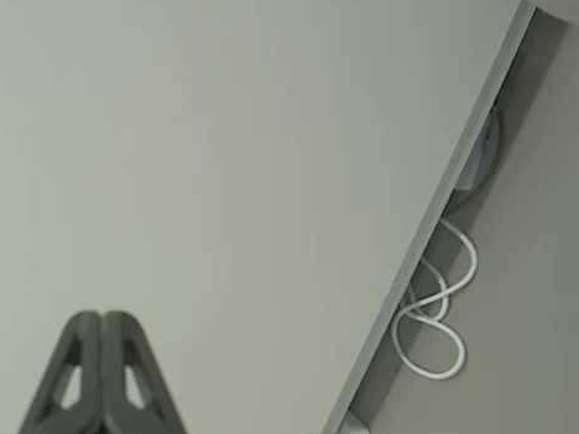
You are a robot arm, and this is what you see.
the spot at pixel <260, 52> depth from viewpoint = 69.6 centimeters
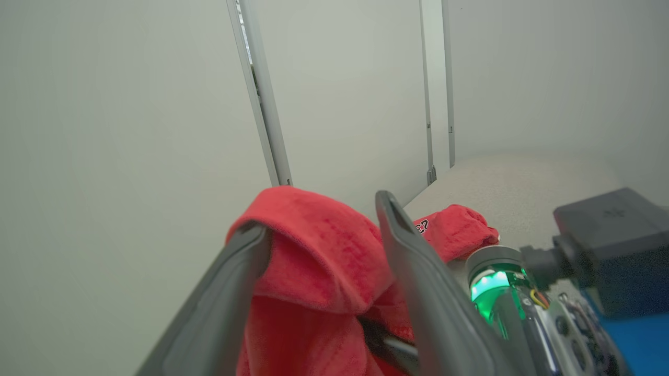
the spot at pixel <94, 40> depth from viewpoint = 42.7 centimeters
